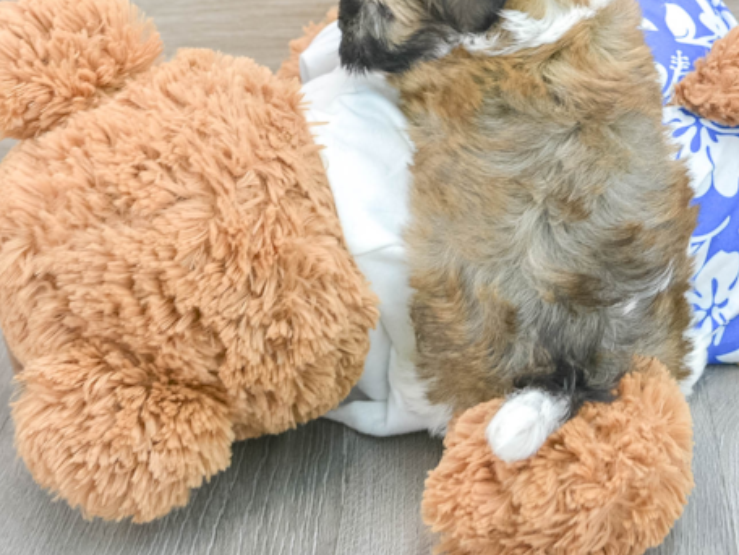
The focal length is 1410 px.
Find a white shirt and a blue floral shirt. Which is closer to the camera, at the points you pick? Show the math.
White shirt: pixel (370, 229), depth ≈ 54.2 cm
Blue floral shirt: pixel (715, 158), depth ≈ 62.6 cm
Comparison: 54.2 < 62.6
Closer to the camera: white shirt
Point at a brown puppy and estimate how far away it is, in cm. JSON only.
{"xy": [521, 151], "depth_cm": 53.0}
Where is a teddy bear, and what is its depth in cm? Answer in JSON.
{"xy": [299, 305], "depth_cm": 52.4}
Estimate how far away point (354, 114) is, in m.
0.551
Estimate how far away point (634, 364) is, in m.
0.553
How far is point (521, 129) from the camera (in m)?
0.531
